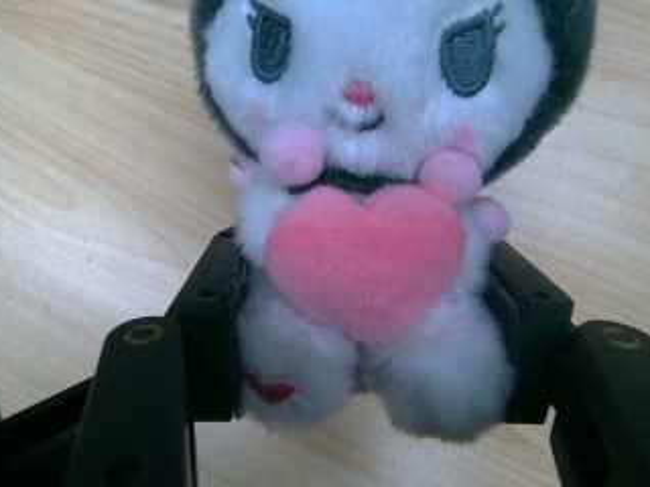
**Please report the distance between the lens and the point at 307,378. In inches, please. Answer in JSON.**
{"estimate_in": 2.8}

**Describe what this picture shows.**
A black gripper holds a white plush character with a dark hood and a pink heart on its front, above a light wood-grain surface.

**Who is nearer to the camera, the point at 307,264 or the point at 92,159? Answer in JSON.**
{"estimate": "point at 307,264"}

**Is the small plush toy at 366,203 or the point at 622,191 the nearer one? Answer in JSON.**
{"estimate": "small plush toy at 366,203"}

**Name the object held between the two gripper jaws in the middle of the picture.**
It is a plush toy.

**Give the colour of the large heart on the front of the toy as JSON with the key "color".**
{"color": "pink"}

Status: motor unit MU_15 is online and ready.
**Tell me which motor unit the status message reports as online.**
MU_15

